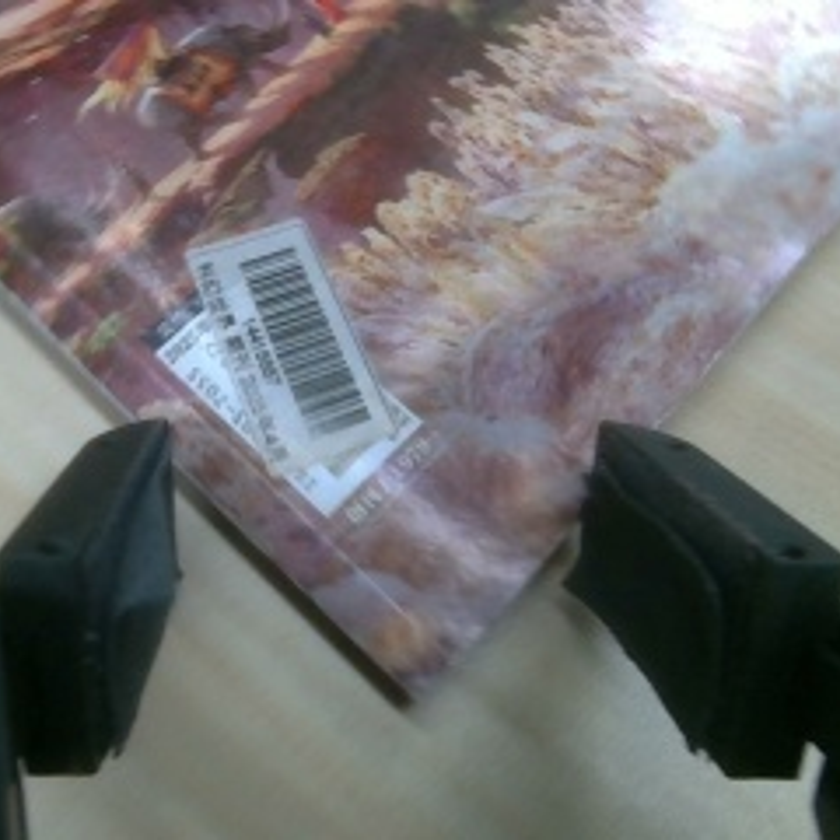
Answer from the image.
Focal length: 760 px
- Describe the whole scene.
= A glossy magazine or thin book with a colourful, painted-looking cover lies on a pale, wood-like surface, with one corner pointing towards the camera. Overlapping stickers, one with a barcode, are stuck near that corner. Two black gripper fingers reach in from the lower left and lower right.
- Determine the physical width of the barcode label near (295, 341). Measure in cm. Number only.
= 1.9
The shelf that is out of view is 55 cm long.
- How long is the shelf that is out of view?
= The shelf is 55 cm long.
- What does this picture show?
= It shows two black gripper fingers on either side of the corner of a glossy, illustrated magazine or book with stickers on its cover.
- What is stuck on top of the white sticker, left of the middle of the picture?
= A barcode label
